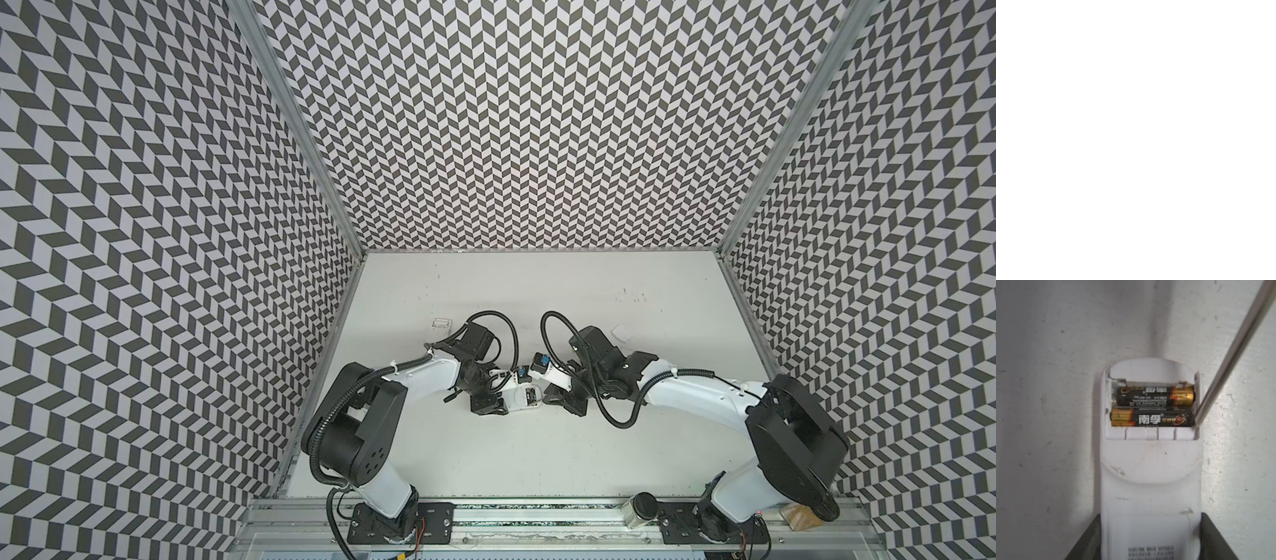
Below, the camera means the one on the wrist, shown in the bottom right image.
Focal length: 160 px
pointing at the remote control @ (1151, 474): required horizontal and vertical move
3 millimetres to the right, 35 millimetres up.
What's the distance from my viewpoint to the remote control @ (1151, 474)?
79 millimetres.
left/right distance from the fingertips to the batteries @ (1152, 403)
5 millimetres to the right.
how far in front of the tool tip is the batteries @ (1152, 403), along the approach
23 millimetres.
